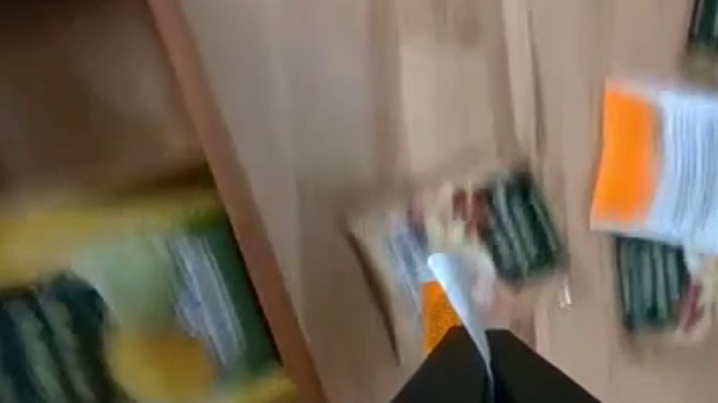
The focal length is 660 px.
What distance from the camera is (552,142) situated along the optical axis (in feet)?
0.84

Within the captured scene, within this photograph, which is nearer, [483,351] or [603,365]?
[483,351]

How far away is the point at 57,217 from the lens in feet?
0.58

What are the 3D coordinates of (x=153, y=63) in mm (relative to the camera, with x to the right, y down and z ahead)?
(-69, -46, 237)

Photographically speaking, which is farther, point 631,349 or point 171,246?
point 631,349

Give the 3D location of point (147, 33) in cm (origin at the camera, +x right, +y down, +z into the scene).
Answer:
(-7.1, -5.7, 23.7)

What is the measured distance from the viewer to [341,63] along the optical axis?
0.25 metres

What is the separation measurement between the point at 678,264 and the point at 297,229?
0.15 m

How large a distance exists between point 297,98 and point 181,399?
11.6 centimetres

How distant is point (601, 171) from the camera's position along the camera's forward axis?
0.25m

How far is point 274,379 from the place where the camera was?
0.19 metres

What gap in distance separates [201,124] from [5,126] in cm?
7.7

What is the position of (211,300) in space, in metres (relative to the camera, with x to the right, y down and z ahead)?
(-0.041, 0.029, 0.192)

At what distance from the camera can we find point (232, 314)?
19.4 centimetres

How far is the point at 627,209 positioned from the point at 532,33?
8.0 centimetres

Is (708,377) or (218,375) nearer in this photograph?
(218,375)

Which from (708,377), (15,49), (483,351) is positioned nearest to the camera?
(483,351)

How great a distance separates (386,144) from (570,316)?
0.323 feet

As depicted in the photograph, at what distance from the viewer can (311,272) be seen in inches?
9.45

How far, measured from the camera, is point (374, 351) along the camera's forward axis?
0.785 feet

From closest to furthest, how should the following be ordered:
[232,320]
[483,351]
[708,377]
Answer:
1. [483,351]
2. [232,320]
3. [708,377]

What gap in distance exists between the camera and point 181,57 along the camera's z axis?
7.69 inches
